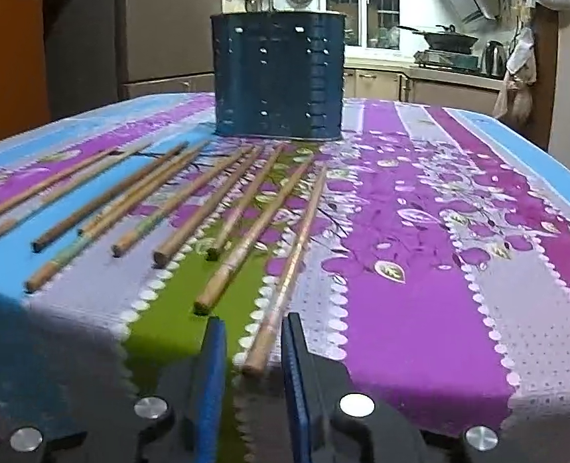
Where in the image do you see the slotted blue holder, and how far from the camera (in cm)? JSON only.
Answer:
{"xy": [277, 78], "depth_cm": 40.5}

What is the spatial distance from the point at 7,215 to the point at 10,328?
12.4 centimetres

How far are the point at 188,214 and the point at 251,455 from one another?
5.95 inches

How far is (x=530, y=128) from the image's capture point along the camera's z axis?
140.7 centimetres

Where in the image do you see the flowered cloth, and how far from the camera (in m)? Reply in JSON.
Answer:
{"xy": [485, 324], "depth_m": 0.150}

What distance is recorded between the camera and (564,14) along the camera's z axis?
3.663 ft

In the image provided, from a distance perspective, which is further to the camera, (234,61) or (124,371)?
(234,61)

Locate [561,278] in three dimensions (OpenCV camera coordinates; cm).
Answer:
(14.9, 2.5, 18.0)

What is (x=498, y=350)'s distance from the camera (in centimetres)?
13.5

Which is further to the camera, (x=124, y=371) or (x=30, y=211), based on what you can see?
(x=30, y=211)

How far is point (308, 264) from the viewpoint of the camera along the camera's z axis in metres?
0.193

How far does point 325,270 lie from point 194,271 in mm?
61

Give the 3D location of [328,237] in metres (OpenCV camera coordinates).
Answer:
(0.024, 0.003, 0.220)

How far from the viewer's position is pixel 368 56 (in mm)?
3339

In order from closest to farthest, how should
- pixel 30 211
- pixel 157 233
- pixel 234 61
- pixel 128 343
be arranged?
pixel 128 343
pixel 157 233
pixel 30 211
pixel 234 61

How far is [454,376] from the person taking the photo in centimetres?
12.4

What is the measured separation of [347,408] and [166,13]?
1274 mm

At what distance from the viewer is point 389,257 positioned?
0.660ft

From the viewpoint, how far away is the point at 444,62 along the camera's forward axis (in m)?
2.055
